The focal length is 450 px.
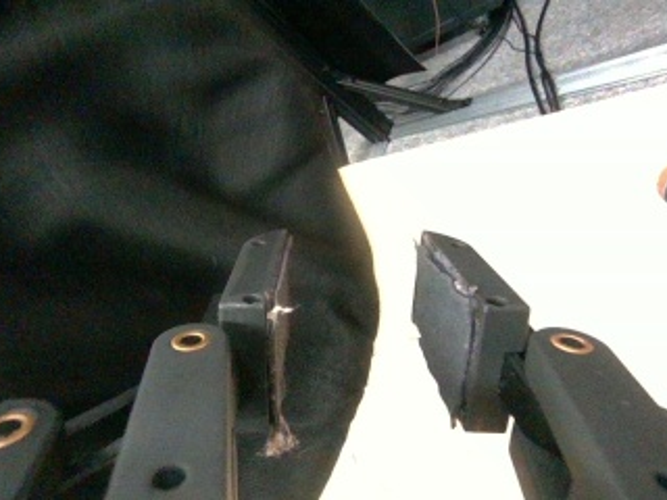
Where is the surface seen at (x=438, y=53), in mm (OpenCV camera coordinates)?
(407, -767, 1782)

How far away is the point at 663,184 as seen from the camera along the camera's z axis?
328mm

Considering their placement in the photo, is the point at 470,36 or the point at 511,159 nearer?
the point at 511,159

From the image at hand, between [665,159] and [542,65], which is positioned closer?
[665,159]

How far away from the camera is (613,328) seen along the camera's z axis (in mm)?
309

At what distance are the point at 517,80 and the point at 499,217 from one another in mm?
1174

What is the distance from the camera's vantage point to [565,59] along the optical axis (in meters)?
1.299

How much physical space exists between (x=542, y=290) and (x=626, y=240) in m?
0.065

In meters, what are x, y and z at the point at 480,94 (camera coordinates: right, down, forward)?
(0.474, -0.504, 1.493)

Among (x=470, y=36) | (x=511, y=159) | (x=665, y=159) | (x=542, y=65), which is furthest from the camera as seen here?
(x=470, y=36)

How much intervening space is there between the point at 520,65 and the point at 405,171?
3.678ft

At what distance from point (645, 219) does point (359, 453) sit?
11.52 inches

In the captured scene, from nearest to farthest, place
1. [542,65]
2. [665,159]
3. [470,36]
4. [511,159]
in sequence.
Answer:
[665,159], [511,159], [542,65], [470,36]

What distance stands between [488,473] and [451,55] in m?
1.683

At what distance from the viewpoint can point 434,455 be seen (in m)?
0.357

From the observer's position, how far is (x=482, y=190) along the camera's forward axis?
0.443 meters

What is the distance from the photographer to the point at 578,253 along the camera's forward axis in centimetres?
35.0

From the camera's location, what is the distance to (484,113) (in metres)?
1.444

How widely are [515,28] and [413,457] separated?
5.081ft

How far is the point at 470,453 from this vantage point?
339 millimetres

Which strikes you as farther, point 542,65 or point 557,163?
point 542,65

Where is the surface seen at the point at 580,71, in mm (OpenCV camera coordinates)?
(659, -478, 1244)

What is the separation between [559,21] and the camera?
4.528ft
